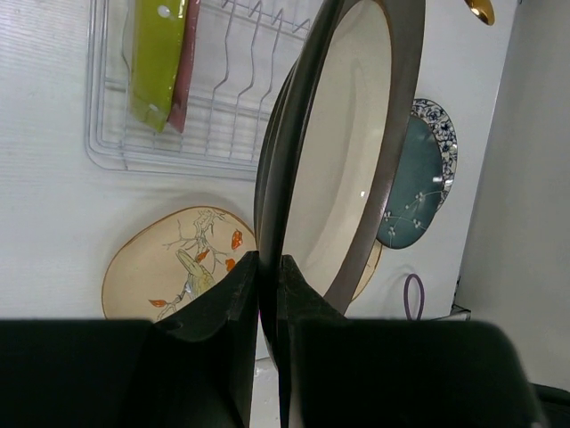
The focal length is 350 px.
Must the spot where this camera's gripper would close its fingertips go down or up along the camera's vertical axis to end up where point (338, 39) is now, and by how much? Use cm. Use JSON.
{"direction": "up", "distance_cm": 11.3}

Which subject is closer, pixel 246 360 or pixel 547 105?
pixel 246 360

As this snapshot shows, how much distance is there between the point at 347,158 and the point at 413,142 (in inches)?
14.59

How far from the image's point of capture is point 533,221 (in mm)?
714

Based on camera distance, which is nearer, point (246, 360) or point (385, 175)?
point (246, 360)

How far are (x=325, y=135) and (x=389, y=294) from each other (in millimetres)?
510

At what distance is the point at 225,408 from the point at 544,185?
829 mm

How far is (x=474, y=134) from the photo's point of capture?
2.225ft

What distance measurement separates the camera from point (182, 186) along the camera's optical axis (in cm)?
41.8

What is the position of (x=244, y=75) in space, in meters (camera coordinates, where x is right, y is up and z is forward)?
(-0.045, 0.176, 0.426)

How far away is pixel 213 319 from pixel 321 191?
0.168 meters

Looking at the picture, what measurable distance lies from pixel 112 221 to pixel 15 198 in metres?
0.091

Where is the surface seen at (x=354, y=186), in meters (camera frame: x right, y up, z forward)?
(0.055, 0.024, 0.263)

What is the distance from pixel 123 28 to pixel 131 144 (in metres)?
0.116

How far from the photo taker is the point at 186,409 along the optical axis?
5.5cm

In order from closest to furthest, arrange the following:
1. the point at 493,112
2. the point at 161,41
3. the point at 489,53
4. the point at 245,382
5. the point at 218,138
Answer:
1. the point at 245,382
2. the point at 161,41
3. the point at 218,138
4. the point at 489,53
5. the point at 493,112

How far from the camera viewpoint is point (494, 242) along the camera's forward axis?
78.0 cm

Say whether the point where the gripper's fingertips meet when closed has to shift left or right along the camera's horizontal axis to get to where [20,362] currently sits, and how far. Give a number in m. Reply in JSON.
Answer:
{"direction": "left", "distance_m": 0.018}

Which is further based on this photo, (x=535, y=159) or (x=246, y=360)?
(x=535, y=159)

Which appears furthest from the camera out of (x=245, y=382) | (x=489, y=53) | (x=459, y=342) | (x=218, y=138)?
(x=489, y=53)

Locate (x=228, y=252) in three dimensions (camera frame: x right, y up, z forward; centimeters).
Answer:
(-7.0, -4.4, 45.8)

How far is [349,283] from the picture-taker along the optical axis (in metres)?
0.264

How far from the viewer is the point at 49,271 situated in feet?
1.204

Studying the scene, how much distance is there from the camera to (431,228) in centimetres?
67.5

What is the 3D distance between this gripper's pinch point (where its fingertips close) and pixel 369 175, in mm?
148

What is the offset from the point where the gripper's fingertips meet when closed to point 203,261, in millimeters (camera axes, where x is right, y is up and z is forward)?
(-94, -37, 296)

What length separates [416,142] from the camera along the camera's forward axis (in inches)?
22.42
